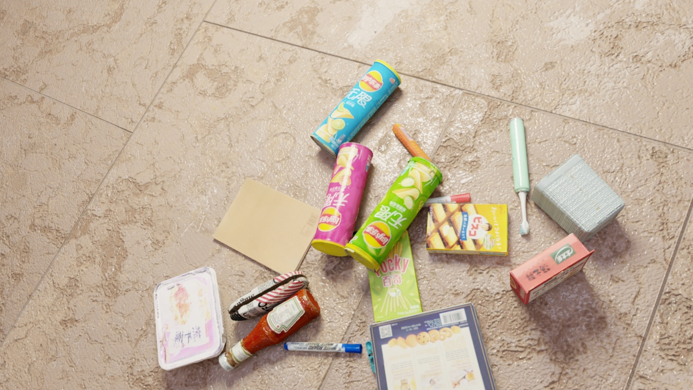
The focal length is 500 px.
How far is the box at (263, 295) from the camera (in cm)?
93.1
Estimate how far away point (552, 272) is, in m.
0.754
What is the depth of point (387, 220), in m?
0.854
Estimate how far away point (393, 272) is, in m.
0.883
